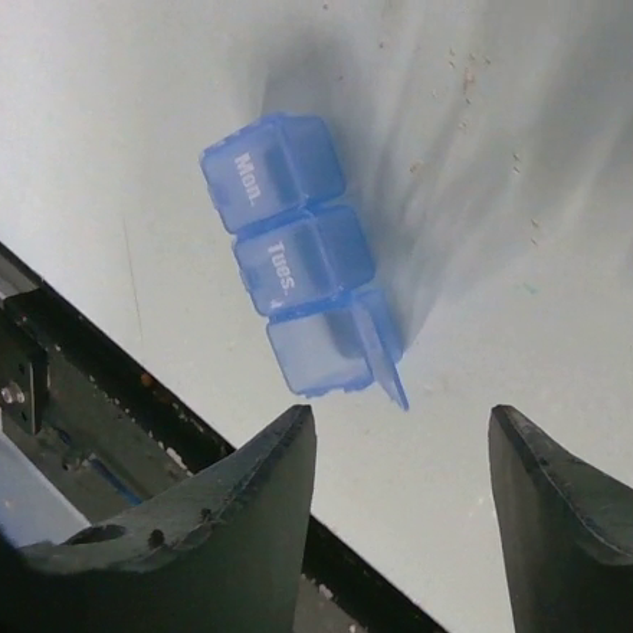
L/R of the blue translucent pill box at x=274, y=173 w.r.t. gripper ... left
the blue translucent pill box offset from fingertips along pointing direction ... 74 mm
